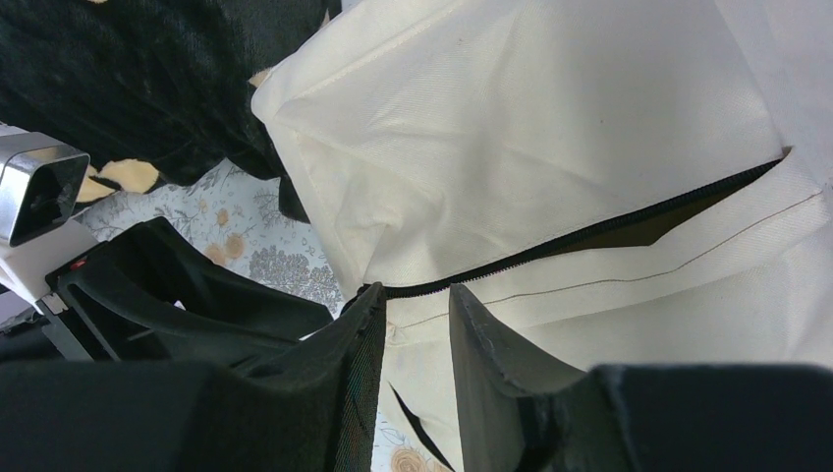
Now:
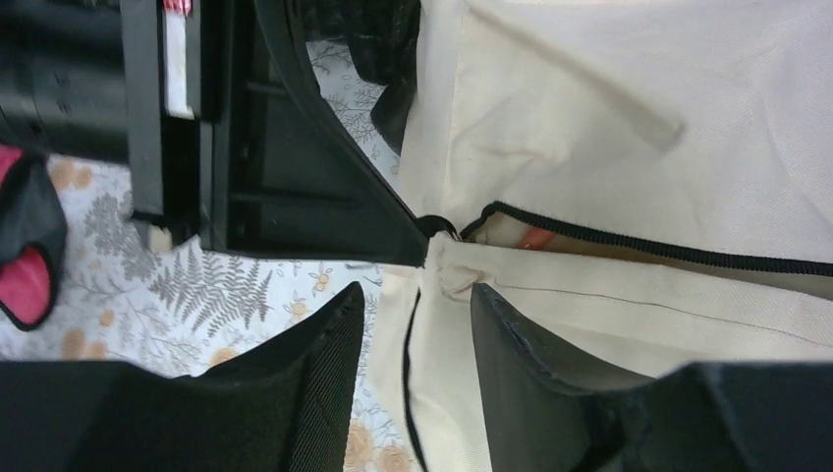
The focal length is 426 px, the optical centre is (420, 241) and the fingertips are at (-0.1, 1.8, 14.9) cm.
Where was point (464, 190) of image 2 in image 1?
[362, 260]
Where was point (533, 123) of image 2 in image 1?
[371, 201]
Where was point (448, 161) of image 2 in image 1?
[340, 243]
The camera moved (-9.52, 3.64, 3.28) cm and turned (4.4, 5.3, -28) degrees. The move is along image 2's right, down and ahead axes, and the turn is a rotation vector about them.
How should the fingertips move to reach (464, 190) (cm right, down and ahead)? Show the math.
In image 1: (362, 260)
Lens distortion: small
Without the rotation = (362, 260) rotated by (-4.4, -5.3, 28) degrees = (312, 253)
Shift in x = 312 − 464 = -152 px
Pixels from centre = 312 − 420 = -108 px
Depth = (focal length × move right − pixels from centre × move ahead) ÷ shift = (426 × (-9.52) − (-108) × 3.28) ÷ (-152) = (-4055.52 − (-354.24)) ÷ (-152) = -3701.28 ÷ (-152) = 24.4 cm
Right of the camera = (x − centre x) × depth ÷ focal length = (464 − 420) × 24.4 ÷ 426 = 2.5 cm
Down from the camera = (y − centre y) × depth ÷ focal length = (190 − 241) × 24.4 ÷ 426 = -2.9 cm
From the fingertips = (right, down, depth) − fingertips = (2.5, -2.9, 24.4) − (-0.1, 1.8, 14.9) = (2.6, -4.7, 9.5) cm
Is that point where the fingertips would close? no
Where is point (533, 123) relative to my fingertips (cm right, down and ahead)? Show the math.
In image 1: (371, 201)
Lens distortion: small
Without the rotation = (371, 201) rotated by (-4.4, -5.3, 28) degrees = (350, 204)
Shift in x = 350 − 533 = -183 px
Pixels from centre = 350 − 420 = -70 px
Depth = (focal length × move right − pixels from centre × move ahead) ÷ shift = (426 × (-9.52) − (-70) × 3.28) ÷ (-183) = (-4055.52 − (-229.6)) ÷ (-183) = -3825.92 ÷ (-183) = 20.9 cm
Right of the camera = (x − centre x) × depth ÷ focal length = (533 − 420) × 20.9 ÷ 426 = 5.5 cm
Down from the camera = (y − centre y) × depth ÷ focal length = (123 − 241) × 20.9 ÷ 426 = -5.8 cm
From the fingertips = (right, down, depth) − fingertips = (5.5, -5.8, 20.9) − (-0.1, 1.8, 14.9) = (5.6, -7.6, 6.0) cm
Is that point where the fingertips would close? no
